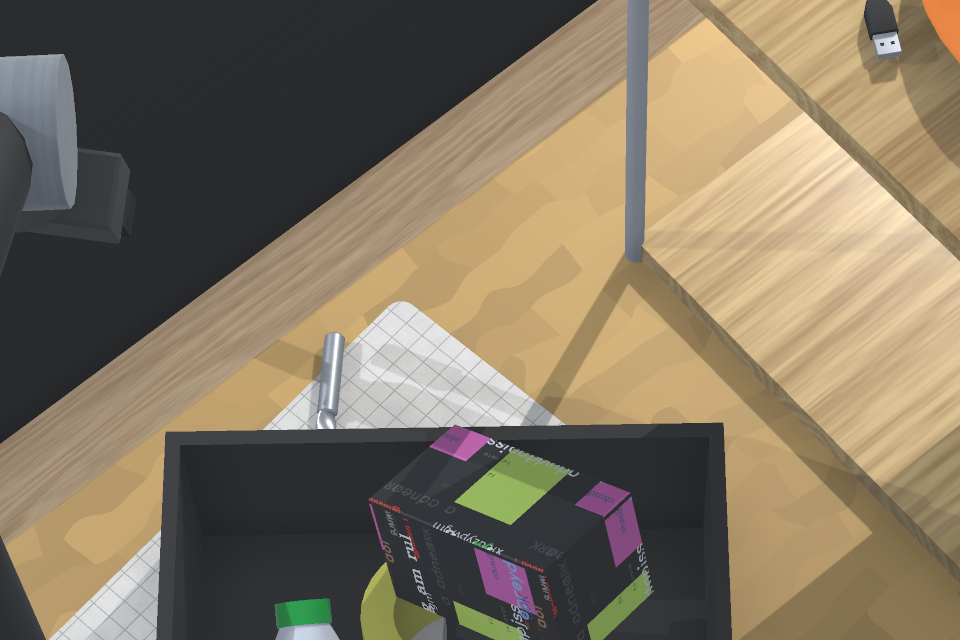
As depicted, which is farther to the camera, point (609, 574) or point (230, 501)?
point (230, 501)

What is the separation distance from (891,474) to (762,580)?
0.310 feet

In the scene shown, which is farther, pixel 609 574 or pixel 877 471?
pixel 877 471

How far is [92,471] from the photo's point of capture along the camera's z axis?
8.801 feet

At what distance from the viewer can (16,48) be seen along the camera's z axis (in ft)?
7.609

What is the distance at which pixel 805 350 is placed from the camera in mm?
2008

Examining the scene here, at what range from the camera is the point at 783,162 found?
2.068 m

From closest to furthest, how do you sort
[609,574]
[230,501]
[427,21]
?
1. [609,574]
2. [230,501]
3. [427,21]

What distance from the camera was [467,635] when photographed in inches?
76.65

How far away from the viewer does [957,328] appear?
201.2cm

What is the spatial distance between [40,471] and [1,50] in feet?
1.567

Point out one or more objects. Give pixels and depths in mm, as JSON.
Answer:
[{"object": "box", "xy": [510, 542], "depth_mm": 1769}]

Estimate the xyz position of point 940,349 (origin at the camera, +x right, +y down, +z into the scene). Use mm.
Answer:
(264, 17, 2006)

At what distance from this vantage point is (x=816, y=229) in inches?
80.54

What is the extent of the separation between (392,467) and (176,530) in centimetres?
12.7

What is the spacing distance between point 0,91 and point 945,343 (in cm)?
64.3

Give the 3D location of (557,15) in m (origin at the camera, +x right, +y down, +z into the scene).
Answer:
(0.063, -0.247, 2.839)

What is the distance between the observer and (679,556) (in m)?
1.965
